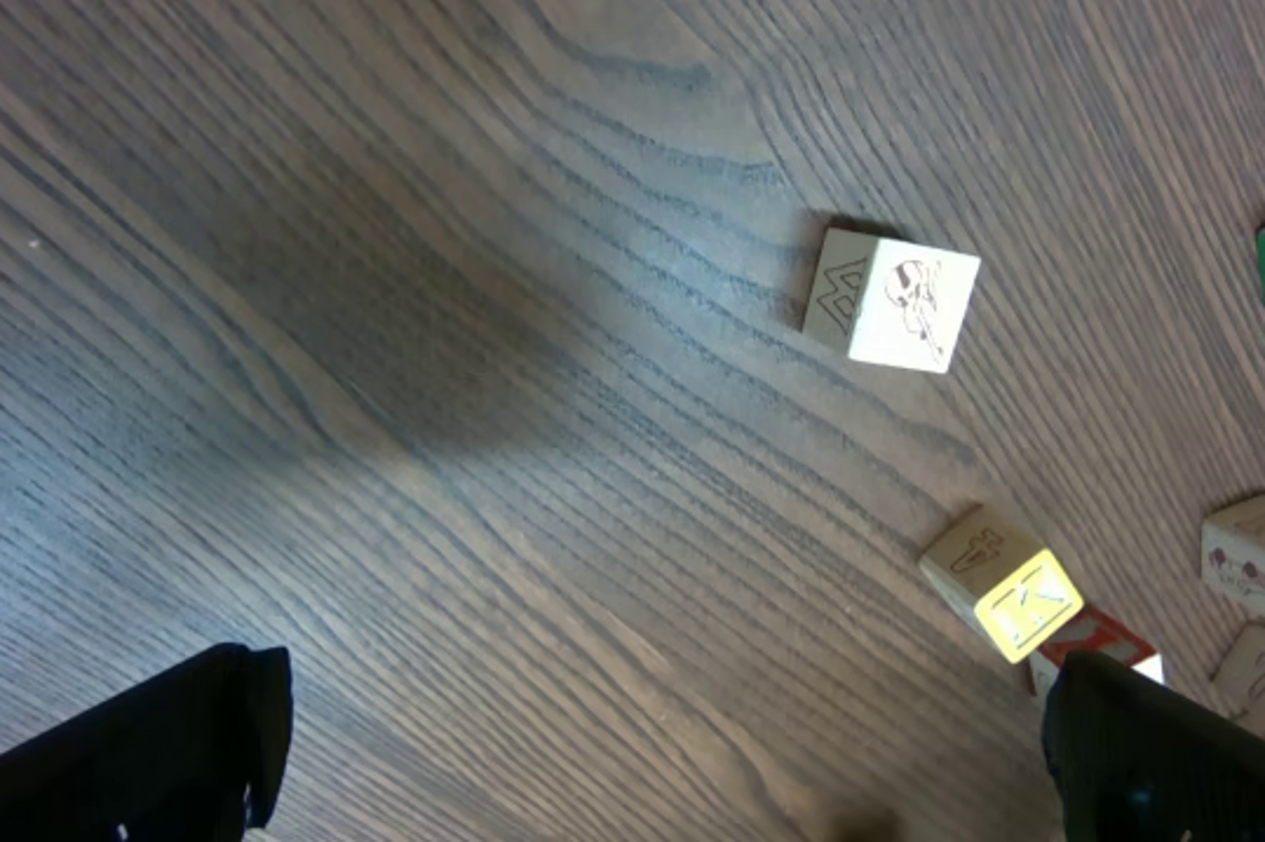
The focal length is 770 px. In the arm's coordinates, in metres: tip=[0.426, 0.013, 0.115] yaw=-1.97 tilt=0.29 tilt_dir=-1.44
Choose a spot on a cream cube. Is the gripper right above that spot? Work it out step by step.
Cream cube: at (888, 301)
Spot straight below the gripper: (524, 410)
Error right in the image ≈ 0.089 m
Error up in the image ≈ 0.032 m
Image right, in the arm's axes = (cos(yaw), sin(yaw)) = (cos(-1.97), sin(-1.97)) = (-0.389, -0.921)
Image up, in the arm's axes = (-sin(yaw), cos(yaw)) = (0.921, -0.389)
Move = error right × image right + error up × image up = 0.089 × (-0.389, -0.921) + 0.032 × (0.921, -0.389) = (-0.005, -0.094) m
New position = tip + move = (0.426, 0.013) + (-0.005, -0.094) = (0.421, -0.081) m
Distance to move = √((-0.005)² + (-0.094)²) = 0.094 m
Lined up (within 0.02 m)? 0.094 ≥ 0.02, so no
